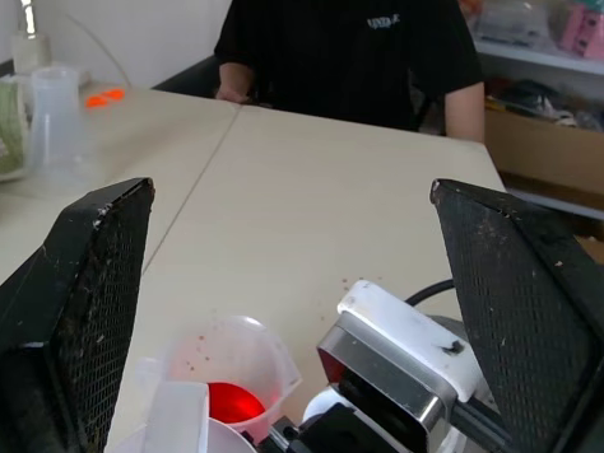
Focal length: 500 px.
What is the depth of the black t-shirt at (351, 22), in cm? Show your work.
Physical size ~ 50.0 cm
Opposite edges: (232, 5), (472, 41)
Apparent size = sqrt((472 - 232)**2 + (41 - 5)**2) = 243 px
Distance = focal length * physical size / apparent size = 500 * 50.0 / 243 = 102.9 cm
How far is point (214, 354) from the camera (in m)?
0.32
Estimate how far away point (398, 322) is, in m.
0.16
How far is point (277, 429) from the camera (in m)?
0.18
